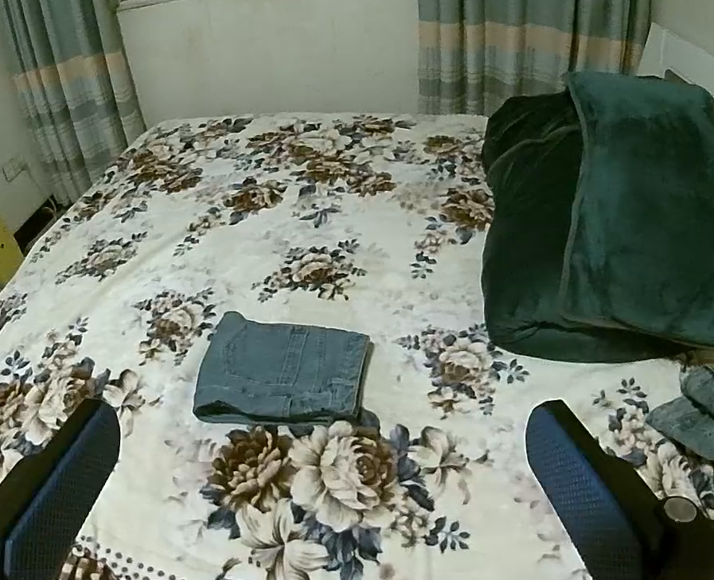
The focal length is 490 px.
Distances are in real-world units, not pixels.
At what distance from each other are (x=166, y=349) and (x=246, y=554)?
1.663ft

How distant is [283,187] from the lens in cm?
147.6

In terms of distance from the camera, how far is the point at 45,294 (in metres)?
1.18

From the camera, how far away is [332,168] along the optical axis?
153.9cm

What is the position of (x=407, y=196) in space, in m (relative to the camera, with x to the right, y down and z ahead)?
(0.151, -0.272, 1.422)

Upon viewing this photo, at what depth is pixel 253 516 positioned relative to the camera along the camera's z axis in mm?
790

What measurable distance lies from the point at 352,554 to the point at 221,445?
0.32 metres

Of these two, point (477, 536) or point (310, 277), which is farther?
point (310, 277)

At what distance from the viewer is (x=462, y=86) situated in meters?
1.82

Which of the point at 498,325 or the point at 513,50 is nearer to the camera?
the point at 498,325

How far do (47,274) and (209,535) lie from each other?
37.06 inches

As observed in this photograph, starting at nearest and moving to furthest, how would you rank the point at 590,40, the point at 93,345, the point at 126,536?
the point at 126,536
the point at 93,345
the point at 590,40

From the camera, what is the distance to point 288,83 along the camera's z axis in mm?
1966

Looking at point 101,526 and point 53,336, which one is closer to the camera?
point 101,526

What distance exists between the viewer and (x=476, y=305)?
112.2 cm

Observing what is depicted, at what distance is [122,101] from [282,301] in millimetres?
1568

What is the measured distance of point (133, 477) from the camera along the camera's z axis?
2.709ft

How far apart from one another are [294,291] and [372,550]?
2.071ft

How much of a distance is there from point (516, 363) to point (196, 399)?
0.67 meters

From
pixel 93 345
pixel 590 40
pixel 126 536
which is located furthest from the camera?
pixel 590 40

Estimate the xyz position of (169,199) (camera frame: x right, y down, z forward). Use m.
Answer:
(-0.591, -0.285, 1.463)

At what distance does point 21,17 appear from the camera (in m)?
1.71

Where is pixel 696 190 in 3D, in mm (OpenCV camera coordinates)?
(737, -200, 861)
